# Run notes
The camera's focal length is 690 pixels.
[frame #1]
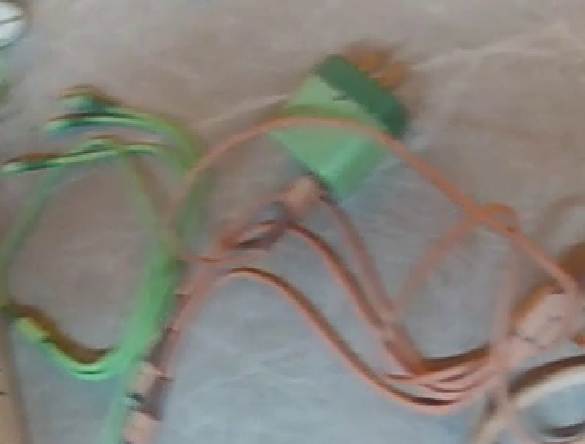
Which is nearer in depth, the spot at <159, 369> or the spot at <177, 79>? The spot at <159, 369>.
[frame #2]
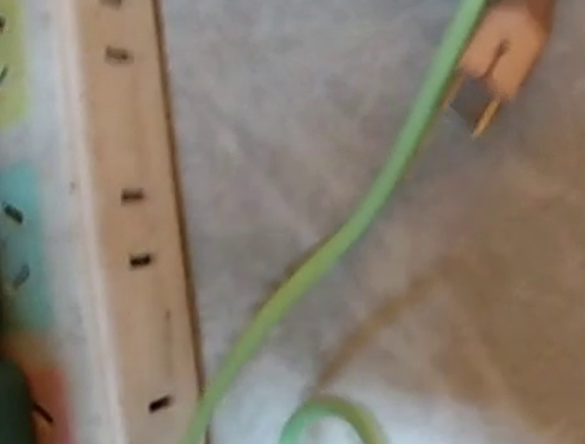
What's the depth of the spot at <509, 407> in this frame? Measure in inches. 4.6in.
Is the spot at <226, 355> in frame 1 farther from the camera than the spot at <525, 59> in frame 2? Yes.
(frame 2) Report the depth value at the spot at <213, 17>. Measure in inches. 5.6in.
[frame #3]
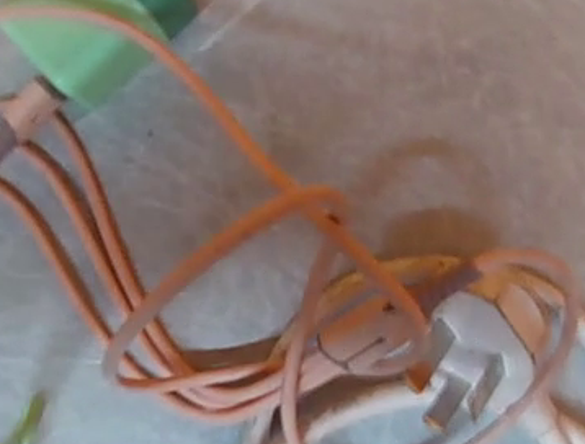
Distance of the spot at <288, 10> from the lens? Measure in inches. 7.9in.
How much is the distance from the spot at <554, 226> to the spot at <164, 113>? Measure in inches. 4.6in.
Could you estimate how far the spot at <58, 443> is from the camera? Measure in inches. 7.4in.
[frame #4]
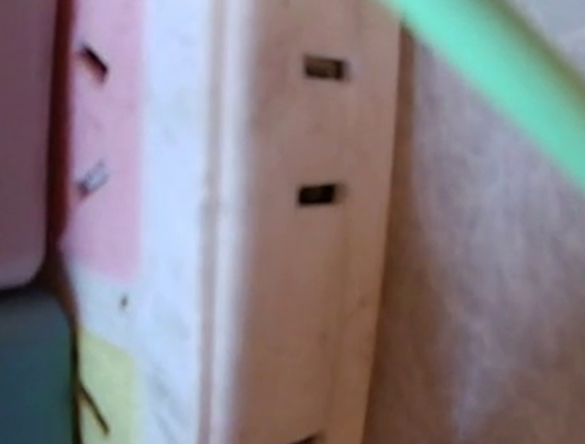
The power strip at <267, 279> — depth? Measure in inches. 2.5in.
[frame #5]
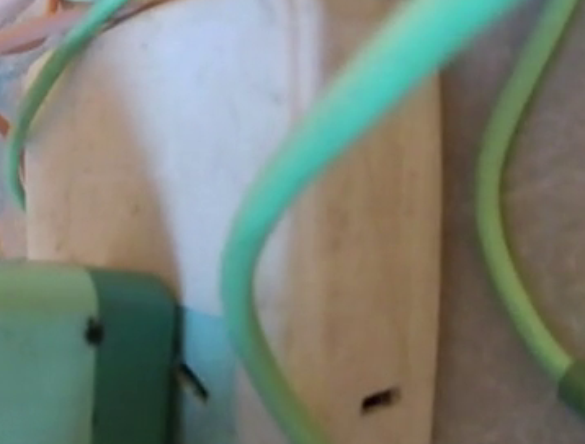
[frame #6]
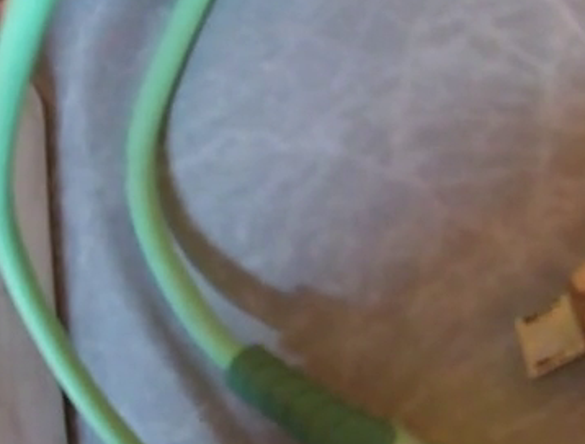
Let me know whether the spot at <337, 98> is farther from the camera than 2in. Yes.
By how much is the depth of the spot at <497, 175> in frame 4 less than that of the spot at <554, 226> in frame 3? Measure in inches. 4.5in.
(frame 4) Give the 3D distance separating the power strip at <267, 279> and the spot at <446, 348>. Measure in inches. 1.1in.
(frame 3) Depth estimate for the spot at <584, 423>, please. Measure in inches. 7.2in.
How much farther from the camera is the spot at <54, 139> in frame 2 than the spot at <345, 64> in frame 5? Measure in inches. 1.8in.
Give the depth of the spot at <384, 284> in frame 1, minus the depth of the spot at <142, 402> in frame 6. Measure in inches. 7.3in.
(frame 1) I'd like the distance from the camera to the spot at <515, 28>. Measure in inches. 11.4in.
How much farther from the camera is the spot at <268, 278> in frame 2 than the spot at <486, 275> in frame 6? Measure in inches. 3.0in.
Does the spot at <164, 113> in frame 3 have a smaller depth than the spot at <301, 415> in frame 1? Yes.
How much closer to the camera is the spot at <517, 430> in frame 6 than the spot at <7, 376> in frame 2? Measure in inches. 2.6in.
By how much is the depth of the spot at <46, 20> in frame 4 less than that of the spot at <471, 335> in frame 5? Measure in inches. 0.9in.
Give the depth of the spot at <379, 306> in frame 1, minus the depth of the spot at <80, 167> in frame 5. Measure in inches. 6.3in.
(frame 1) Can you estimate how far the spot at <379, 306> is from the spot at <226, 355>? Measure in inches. 2.7in.
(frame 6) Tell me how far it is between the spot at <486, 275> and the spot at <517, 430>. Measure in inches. 0.6in.
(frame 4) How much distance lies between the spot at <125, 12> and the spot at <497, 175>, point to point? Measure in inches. 1.7in.
